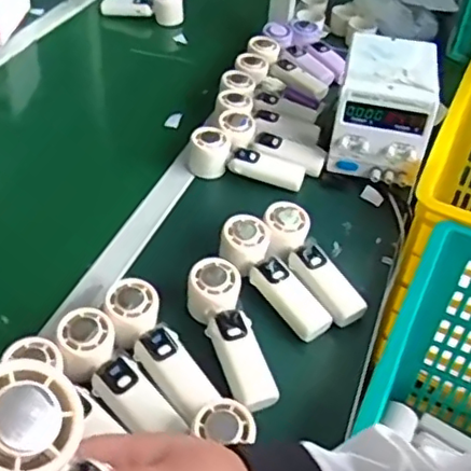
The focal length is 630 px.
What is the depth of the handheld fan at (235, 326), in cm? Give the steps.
Opposite edges: (204, 258), (254, 412)
Physical span ~ 17.4 cm
Apparent span = sqrt((254 - 204)**2 + (412 - 258)**2) = 162 px
Depth = focal length * physical span / apparent span = 630 * 17.4 / 162 = 67.7 cm
